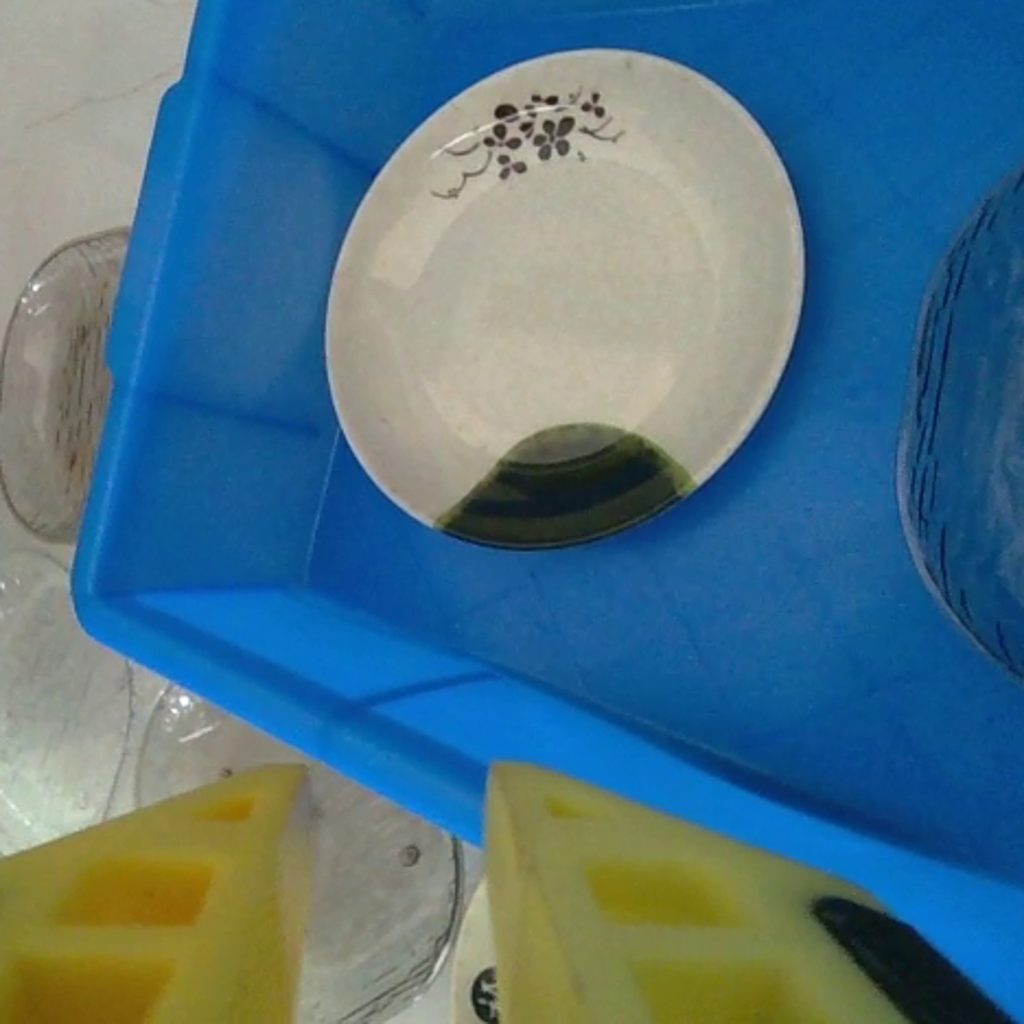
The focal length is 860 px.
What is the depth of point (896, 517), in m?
0.218
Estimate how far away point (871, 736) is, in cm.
21.7
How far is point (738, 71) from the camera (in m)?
0.248
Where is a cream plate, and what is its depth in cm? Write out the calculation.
Pixel: (563, 307)
Opposite edges: (564, 55), (564, 543)
Span in the image = 543 - 55 = 488 px
Real span ≈ 14.7 cm
Depth = focal length · real span / span in the image = 860 · 14.7 / 488 = 25.9 cm
